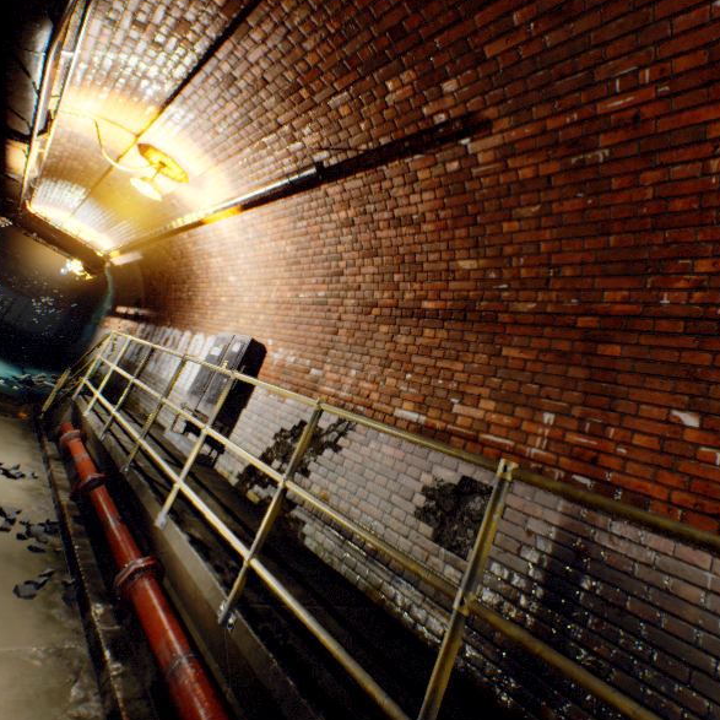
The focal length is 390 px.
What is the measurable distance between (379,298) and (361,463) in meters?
1.79

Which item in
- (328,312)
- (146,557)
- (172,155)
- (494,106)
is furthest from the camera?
(172,155)

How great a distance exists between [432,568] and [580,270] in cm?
248

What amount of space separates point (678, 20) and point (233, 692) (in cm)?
437

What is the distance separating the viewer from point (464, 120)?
3.02 m

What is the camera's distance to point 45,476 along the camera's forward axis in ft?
18.2

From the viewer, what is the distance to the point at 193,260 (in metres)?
8.41

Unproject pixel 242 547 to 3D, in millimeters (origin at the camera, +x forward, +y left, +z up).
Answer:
(2357, 697, -1113)

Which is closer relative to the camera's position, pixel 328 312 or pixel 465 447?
pixel 465 447

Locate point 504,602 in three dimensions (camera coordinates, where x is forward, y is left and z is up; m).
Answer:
(2.60, -0.96, -1.60)

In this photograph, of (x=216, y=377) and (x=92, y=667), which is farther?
(x=216, y=377)

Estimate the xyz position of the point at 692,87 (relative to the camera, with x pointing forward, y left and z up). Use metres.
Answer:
(2.10, -1.82, 1.49)

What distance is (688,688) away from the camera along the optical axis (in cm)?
193

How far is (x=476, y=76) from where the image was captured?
2760 mm

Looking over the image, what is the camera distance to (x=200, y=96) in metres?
4.15

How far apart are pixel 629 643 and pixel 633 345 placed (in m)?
1.74

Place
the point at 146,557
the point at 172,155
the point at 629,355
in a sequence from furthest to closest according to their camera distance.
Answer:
the point at 172,155 > the point at 146,557 > the point at 629,355

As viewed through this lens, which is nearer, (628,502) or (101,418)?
(628,502)

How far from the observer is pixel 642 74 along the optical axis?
221 centimetres

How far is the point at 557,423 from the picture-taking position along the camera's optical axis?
2809 mm

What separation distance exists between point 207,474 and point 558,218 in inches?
190

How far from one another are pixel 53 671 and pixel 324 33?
4788mm

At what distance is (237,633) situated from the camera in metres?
2.13
